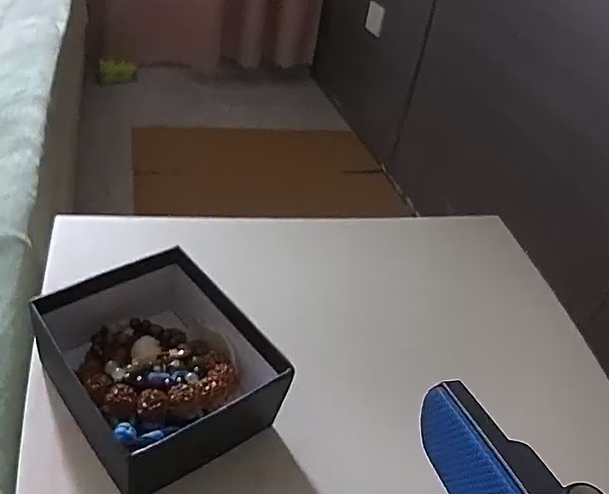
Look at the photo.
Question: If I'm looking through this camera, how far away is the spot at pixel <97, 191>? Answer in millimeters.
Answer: 1140mm or so.

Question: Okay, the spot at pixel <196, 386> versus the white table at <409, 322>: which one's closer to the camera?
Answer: That's the spot at pixel <196, 386>.

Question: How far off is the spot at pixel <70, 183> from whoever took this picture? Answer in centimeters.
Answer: About 80.8cm.

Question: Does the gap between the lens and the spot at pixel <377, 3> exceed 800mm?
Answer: Yes

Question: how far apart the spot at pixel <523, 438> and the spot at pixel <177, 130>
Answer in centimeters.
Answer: Close to 128.3cm.

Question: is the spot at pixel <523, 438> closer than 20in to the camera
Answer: Yes

